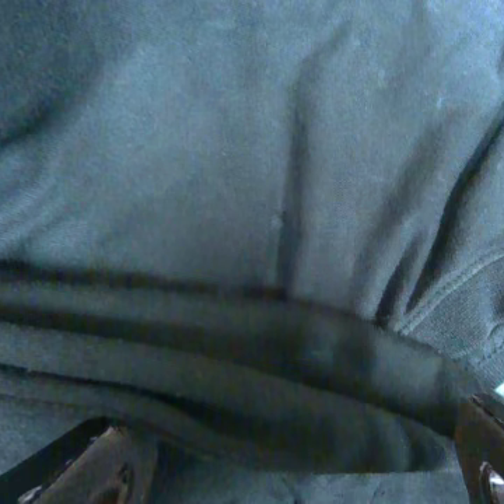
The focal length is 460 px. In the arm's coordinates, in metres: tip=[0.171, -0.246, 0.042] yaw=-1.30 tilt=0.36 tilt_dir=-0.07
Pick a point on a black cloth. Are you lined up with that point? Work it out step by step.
Black cloth: at (237, 231)
Spot straight below the gripper: (291, 362)
Error right in the picture ≈ -0.015 m
Error up in the picture ≈ 0.036 m
Picture right, in the arm's axes = (cos(yaw), sin(yaw)) = (cos(-1.30), sin(-1.30)) = (0.267, -0.964)
Picture up, in the arm's axes = (-sin(yaw), cos(yaw)) = (0.964, 0.267)
Move = error right × picture right + error up × picture up = -0.015 × (0.267, -0.964) + 0.036 × (0.964, 0.267) = (0.031, 0.024) m
Target = tip + move = (0.171, -0.246) + (0.031, 0.024) = (0.202, -0.222) m
Distance to move = √(0.031² + 0.024²) = 0.039 m
Lined up (within 0.02 m)? 0.039 ≥ 0.02, so no
